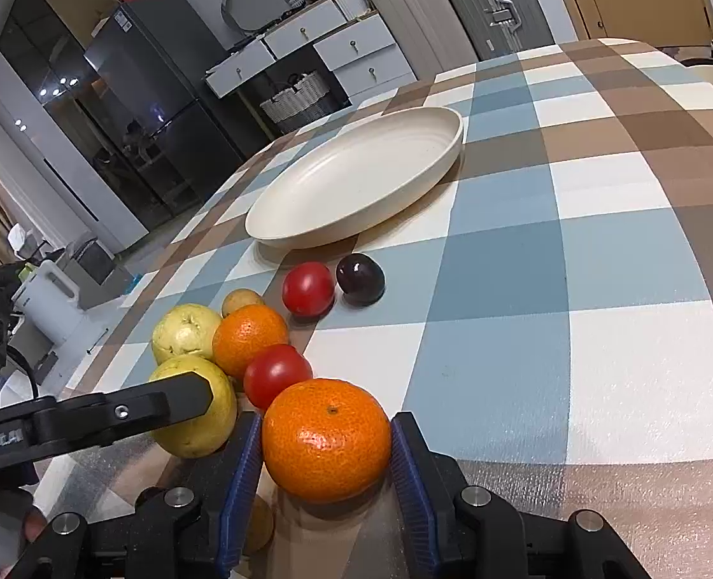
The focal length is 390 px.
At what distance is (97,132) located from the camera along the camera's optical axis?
2.478 metres

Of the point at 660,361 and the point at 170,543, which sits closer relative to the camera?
the point at 170,543

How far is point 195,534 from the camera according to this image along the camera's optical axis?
60 mm

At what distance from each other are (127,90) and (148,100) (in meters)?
0.201

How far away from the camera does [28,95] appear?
86.12 inches

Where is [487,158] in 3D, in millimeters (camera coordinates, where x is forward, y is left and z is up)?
(267, -97, 98)

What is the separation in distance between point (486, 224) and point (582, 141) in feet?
0.359

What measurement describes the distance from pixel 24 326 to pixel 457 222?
4.762 ft

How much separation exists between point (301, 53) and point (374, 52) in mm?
549

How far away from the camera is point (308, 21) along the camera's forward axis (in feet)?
5.154

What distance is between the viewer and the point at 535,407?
4.76 inches

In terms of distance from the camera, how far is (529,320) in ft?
0.490

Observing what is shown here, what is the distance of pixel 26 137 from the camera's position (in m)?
2.528

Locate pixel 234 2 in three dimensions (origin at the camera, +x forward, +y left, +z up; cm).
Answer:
(193.4, 72.5, 189.0)

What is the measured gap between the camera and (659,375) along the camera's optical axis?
0.102 metres

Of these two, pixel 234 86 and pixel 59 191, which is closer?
pixel 234 86

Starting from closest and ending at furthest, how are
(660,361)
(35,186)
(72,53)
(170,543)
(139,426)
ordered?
(170,543) → (660,361) → (139,426) → (72,53) → (35,186)

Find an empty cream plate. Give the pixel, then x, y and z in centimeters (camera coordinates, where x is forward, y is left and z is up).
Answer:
(358, 187), at (32.0, -0.3, 8.6)
